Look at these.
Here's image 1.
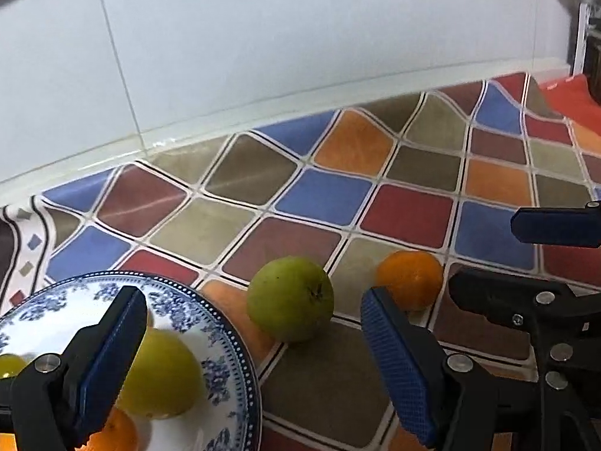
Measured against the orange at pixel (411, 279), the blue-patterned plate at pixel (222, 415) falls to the left in the image.
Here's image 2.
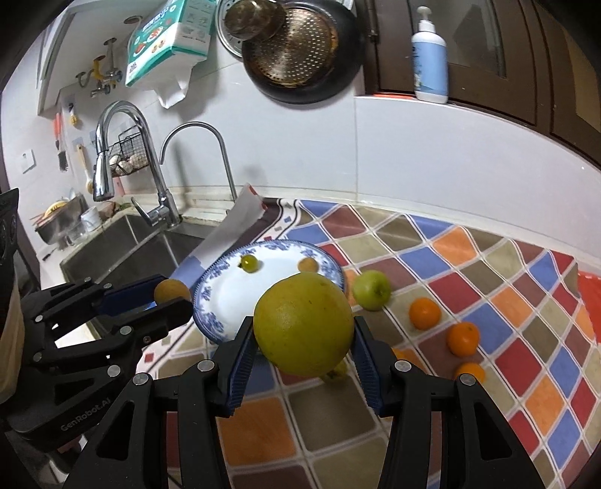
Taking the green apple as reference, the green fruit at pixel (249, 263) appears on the left side in the photo.
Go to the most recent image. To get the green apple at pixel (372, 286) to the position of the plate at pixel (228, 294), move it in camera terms 191 mm left, 21 mm down and 63 mm forward.
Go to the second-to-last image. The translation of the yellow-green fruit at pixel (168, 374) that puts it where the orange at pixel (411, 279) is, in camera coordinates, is 129 mm right, 38 mm up and 32 mm forward.
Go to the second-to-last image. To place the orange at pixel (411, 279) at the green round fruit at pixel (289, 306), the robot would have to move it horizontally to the left in the image.
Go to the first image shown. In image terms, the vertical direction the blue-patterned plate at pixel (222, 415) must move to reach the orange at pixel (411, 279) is up.
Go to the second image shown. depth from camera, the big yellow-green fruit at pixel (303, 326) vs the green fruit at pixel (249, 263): closer
